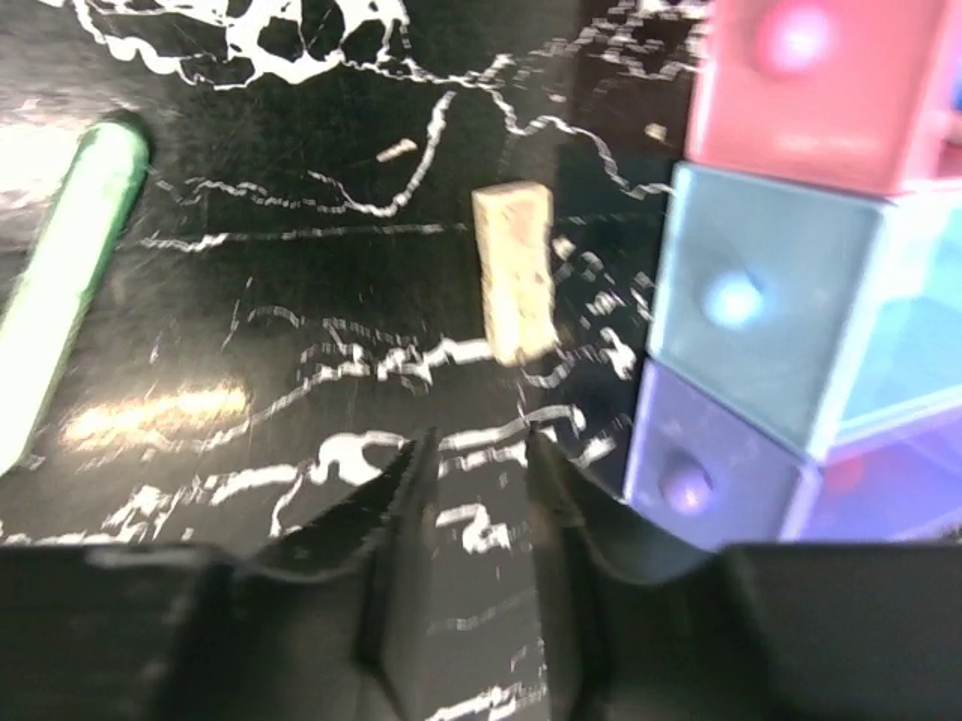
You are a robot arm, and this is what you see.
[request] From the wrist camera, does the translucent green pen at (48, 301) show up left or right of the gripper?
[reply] Left.
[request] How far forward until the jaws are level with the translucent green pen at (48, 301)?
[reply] Approximately 0.4 inches.
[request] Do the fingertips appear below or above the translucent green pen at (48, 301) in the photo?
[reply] Below.
